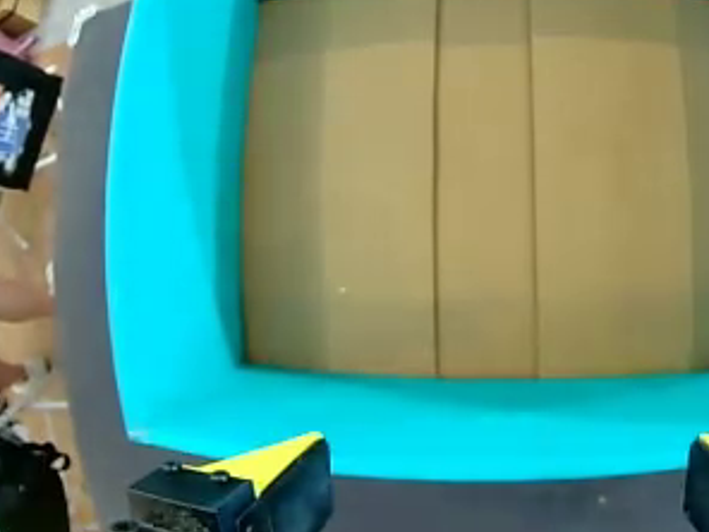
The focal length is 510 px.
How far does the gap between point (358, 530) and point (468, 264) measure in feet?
0.74

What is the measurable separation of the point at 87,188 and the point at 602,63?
17.63 inches

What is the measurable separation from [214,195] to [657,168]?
0.981 ft

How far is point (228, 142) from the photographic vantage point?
35.3 centimetres

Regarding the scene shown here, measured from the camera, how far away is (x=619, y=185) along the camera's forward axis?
11.49 inches

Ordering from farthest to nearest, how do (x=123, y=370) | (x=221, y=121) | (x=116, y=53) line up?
(x=116, y=53) → (x=221, y=121) → (x=123, y=370)

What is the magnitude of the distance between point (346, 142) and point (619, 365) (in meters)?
0.24

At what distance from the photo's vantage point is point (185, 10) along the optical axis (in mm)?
283

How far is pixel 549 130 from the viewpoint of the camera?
30.4cm

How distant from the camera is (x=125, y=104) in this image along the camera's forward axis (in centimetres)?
24.8

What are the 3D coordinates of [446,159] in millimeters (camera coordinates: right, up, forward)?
(59, 70, 325)

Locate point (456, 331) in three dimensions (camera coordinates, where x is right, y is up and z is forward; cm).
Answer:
(6.6, -4.3, 32.7)

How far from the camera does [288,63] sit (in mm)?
358

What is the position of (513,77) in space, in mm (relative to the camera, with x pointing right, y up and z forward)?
(101, 126, 310)

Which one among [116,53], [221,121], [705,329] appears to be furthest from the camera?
[116,53]

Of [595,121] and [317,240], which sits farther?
[317,240]

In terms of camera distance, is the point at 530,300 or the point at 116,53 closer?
the point at 530,300

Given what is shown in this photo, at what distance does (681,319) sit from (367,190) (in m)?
0.23

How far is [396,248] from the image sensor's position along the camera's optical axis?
1.106ft

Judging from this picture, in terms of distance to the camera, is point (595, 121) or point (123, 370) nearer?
point (123, 370)

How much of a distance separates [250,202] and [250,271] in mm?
50

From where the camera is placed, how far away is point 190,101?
0.999ft

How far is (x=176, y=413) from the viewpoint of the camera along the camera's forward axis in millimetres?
274
